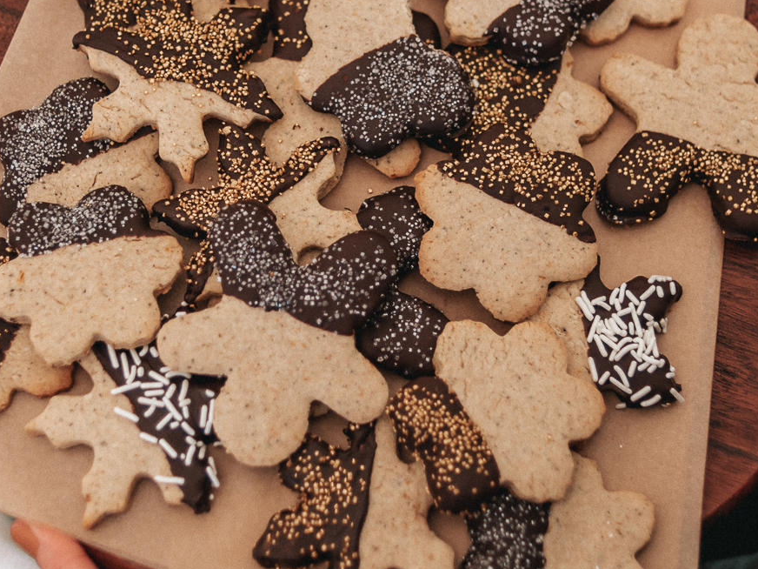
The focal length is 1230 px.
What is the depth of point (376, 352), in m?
0.489
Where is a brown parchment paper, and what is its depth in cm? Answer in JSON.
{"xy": [207, 558], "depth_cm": 46.0}
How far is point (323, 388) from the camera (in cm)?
47.6
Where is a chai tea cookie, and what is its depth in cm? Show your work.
Pixel: (282, 333)
Endpoints: (256, 465), (271, 213)
Size in pixels = √((271 - 256)² + (465 - 213)²) = 252 px
True size ≈ 9.8 cm
Distance = focal length × true size / size in pixels = 1230 × 9.8 / 252 = 47.8 cm
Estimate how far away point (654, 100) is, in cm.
53.2
